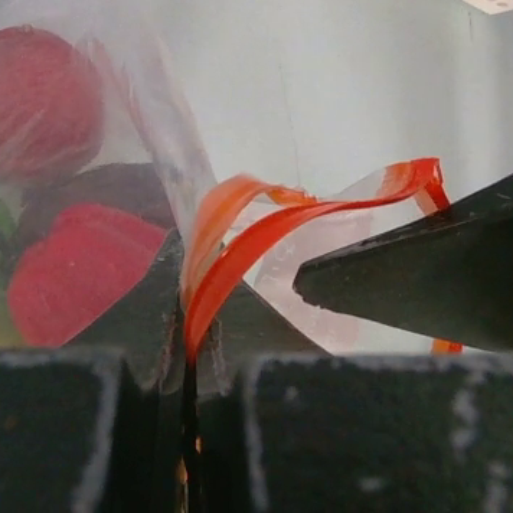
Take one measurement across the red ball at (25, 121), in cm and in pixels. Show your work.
Real span ≈ 8.7 cm
Edges: (25, 26), (25, 183)
Apparent span = 183 - 26 = 157 px
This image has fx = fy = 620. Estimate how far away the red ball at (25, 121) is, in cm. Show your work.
Distance from the camera = focal length × real span / apparent span = 620 × 8.7 / 157 = 34.4 cm
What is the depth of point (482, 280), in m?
0.17
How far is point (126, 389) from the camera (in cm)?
4.1
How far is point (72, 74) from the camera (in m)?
0.34
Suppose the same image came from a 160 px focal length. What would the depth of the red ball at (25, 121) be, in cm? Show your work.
Distance from the camera = focal length × real span / apparent span = 160 × 8.7 / 157 = 8.9 cm
